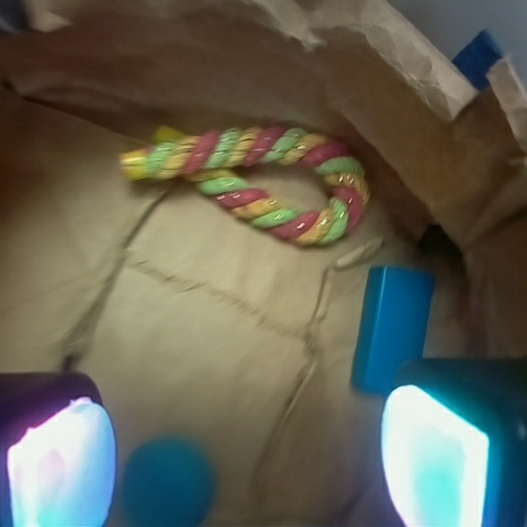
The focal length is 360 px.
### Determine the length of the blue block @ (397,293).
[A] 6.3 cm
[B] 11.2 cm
A

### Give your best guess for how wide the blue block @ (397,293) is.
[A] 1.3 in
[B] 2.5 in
A

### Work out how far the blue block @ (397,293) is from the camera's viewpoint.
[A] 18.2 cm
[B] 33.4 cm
A

